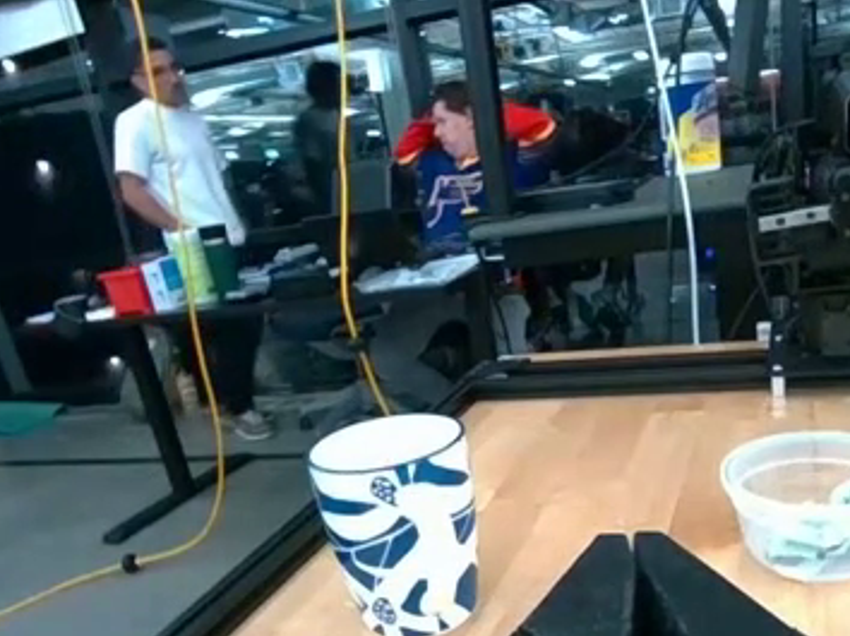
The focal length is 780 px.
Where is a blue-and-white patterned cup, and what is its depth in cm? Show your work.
Position in the image: (392, 481)
Edge pixels: (332, 546), (474, 511)
Span in the image = sqrt((474 - 332)**2 + (546 - 511)**2) = 146 px
True span ~ 7.7 cm
Distance = focal length * true span / span in the image = 780 * 7.7 / 146 = 41.1 cm
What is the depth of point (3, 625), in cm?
234.1
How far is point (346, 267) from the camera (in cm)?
209.7
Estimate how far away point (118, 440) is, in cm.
399.6
